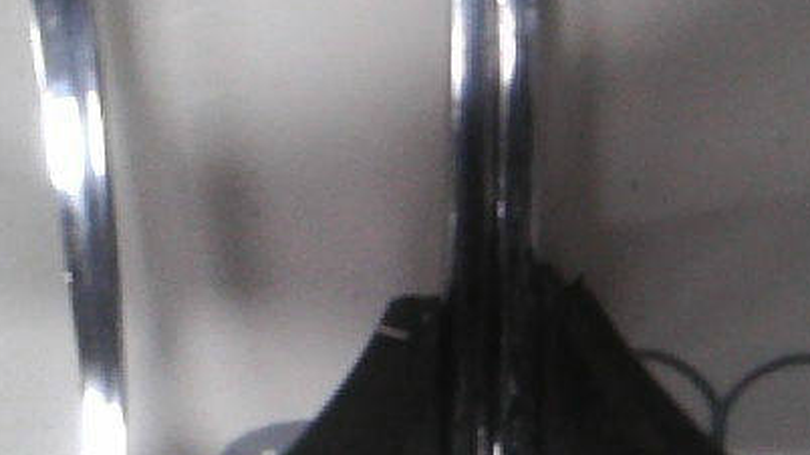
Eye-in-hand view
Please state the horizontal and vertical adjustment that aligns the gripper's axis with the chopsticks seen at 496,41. It's 0.001 m left and 0.037 m up.
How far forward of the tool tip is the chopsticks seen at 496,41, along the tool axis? Looks like 0.013 m.
